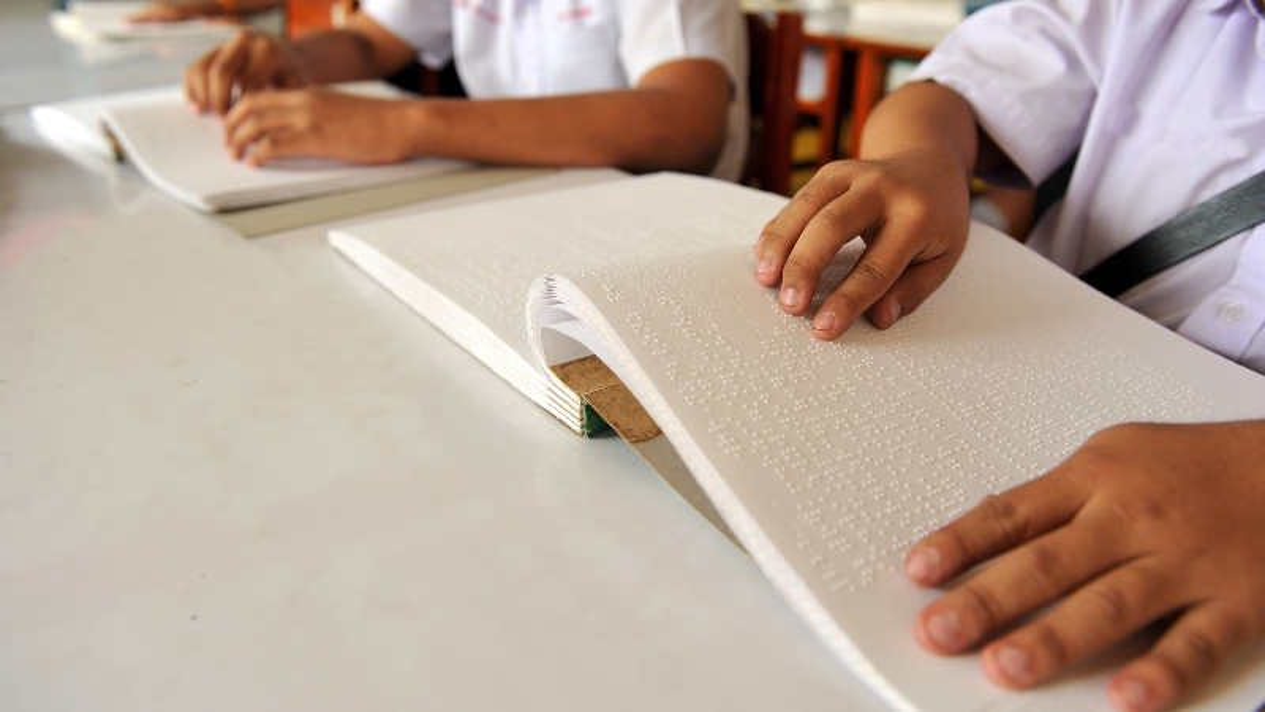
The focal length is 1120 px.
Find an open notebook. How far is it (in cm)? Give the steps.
Location: (204, 155)
Endpoints: (33, 121), (467, 165)
Apparent span = √((467 − 33)² + (165 − 121)²) = 436 px
Actual span ≈ 38.0 cm
Distance = focal length × actual span ÷ apparent span = 1120 × 38.0 ÷ 436 = 97.6 cm
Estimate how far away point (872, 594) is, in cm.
47.0
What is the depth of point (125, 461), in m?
0.57
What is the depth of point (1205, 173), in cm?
76.0
